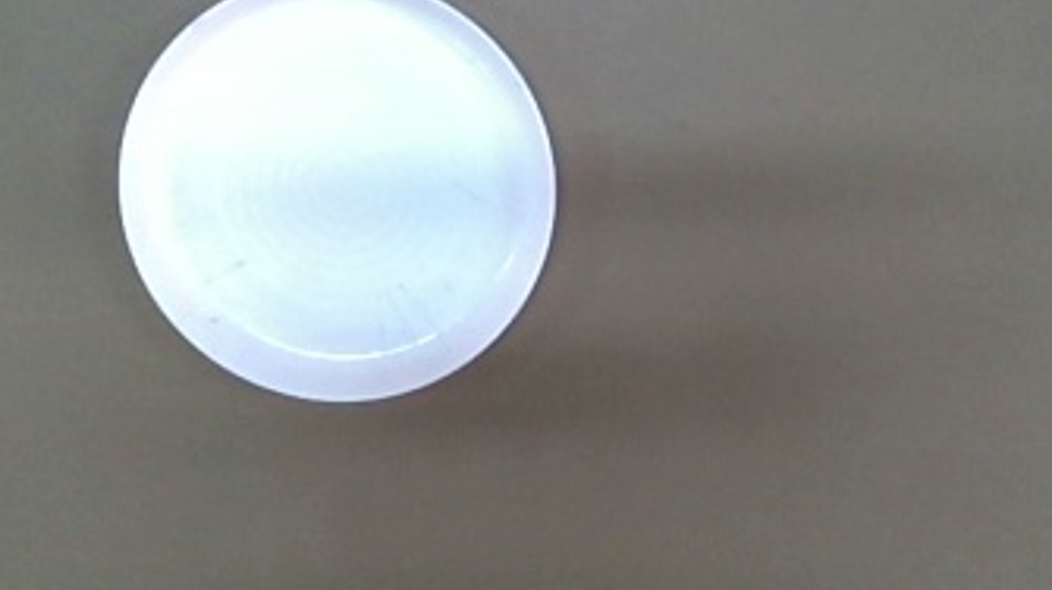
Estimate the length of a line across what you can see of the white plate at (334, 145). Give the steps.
Actual size: about 18.5 cm
Edges: (120, 186), (554, 186)
Size in the image = 554 - 120 = 434 px
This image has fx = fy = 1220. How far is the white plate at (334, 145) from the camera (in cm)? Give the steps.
Distance from the camera = focal length * actual size / size in the image = 1220 * 18.5 / 434 = 52.0 cm
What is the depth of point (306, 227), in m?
0.535
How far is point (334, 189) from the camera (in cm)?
53.2
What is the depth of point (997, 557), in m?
0.566
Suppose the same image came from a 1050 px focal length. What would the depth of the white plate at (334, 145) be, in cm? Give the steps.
Distance from the camera = focal length * actual size / size in the image = 1050 * 18.5 / 434 = 44.8 cm
